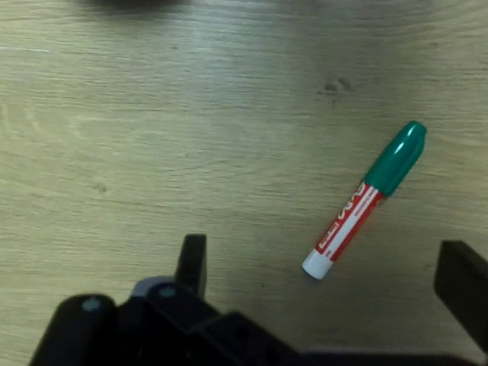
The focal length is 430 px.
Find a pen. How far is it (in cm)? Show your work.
Pixel: (400, 155)
Edges: (311, 276), (422, 125)
Size in the image = sqrt((422 - 311)**2 + (276 - 125)**2) = 187 px
True size ~ 12.7 cm
Depth = focal length * true size / size in the image = 430 * 12.7 / 187 = 29.2 cm
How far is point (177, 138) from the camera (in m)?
0.308
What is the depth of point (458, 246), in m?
0.148
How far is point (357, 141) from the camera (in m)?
0.298
